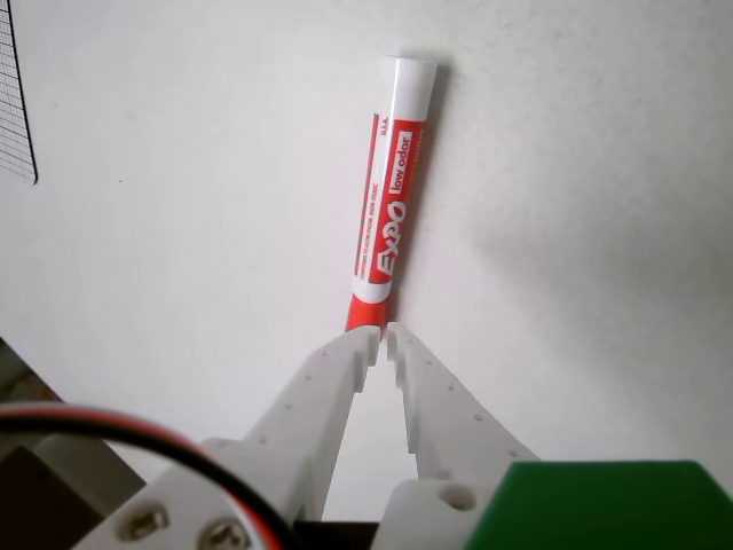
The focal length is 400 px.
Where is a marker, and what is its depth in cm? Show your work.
Pixel: (392, 195)
Opposite edges: (365, 191), (407, 200)
Size in pixels = sqrt((407 - 365)^2 + (200 - 191)^2) = 43 px
Real size ≈ 1.5 cm
Distance = focal length * real size / size in pixels = 400 * 1.5 / 43 = 14.0 cm
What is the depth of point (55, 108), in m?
0.19
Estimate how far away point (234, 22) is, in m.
0.14
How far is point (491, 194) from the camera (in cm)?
13.7
